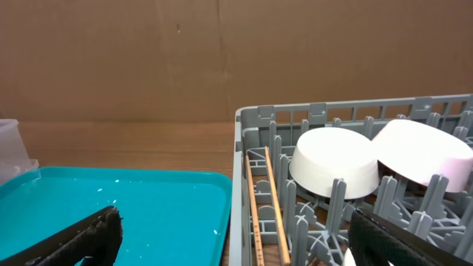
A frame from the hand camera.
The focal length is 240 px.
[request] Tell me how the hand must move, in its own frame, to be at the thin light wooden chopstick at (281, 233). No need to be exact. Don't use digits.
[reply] Two inches right / five inches down / five inches forward.
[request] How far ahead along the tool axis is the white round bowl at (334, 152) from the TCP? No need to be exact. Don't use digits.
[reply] Seven inches.
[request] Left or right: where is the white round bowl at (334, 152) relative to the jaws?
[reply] Right.
